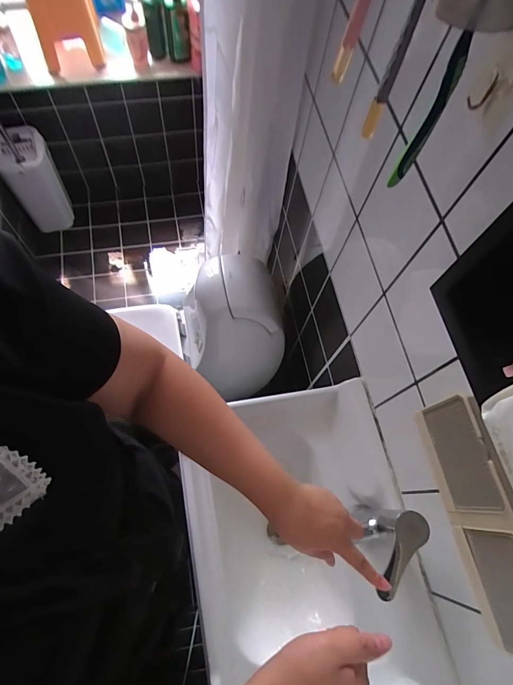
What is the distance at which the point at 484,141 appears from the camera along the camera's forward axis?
0.372 metres

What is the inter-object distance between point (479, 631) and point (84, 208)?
7.062 feet

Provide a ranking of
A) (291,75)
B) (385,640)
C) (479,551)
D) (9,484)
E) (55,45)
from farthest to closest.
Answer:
(55,45) > (291,75) > (479,551) > (385,640) > (9,484)

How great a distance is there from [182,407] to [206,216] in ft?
2.756

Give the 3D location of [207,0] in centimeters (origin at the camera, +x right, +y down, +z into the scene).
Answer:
(-8.7, -54.9, 64.7)

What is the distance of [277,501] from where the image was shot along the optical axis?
1.276 ft

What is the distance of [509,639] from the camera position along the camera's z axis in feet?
1.079

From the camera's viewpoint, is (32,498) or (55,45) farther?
(55,45)

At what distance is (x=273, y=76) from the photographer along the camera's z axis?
32.19 inches

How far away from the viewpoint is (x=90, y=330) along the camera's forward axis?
30.6cm

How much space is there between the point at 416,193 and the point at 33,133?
1521 mm

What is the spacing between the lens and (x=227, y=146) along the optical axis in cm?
94.1

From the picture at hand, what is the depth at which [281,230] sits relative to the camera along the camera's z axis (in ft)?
3.627

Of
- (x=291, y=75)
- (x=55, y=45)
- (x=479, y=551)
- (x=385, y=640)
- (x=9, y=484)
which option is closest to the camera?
(x=9, y=484)

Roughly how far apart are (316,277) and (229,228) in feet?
1.128

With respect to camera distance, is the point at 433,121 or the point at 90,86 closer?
the point at 433,121

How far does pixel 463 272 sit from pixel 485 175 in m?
0.167

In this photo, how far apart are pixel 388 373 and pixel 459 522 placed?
425 millimetres

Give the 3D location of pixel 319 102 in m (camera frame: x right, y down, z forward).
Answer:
(0.120, -0.478, 0.801)

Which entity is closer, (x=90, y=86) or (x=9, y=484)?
(x=9, y=484)

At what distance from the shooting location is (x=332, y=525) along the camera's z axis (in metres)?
0.409

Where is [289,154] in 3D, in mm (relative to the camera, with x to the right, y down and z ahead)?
(73, -458, 960)

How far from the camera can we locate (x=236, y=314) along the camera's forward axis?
86.3 centimetres
